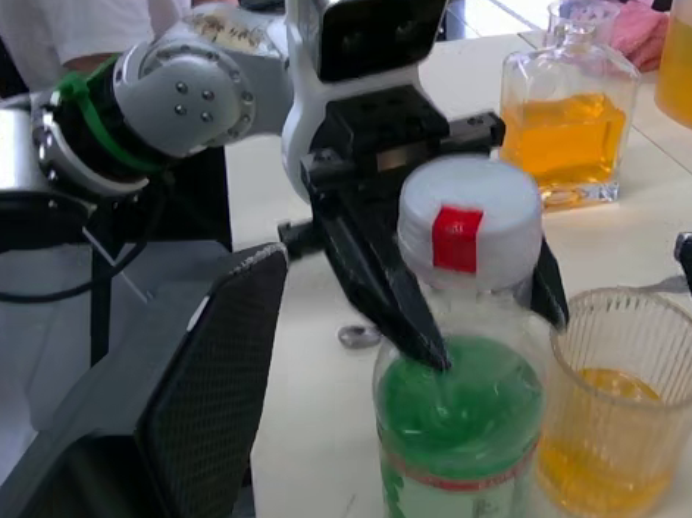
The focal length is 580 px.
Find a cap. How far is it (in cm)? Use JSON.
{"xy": [469, 229], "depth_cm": 13.2}
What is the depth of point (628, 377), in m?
0.272
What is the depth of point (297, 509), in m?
0.275
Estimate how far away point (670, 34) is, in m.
0.574
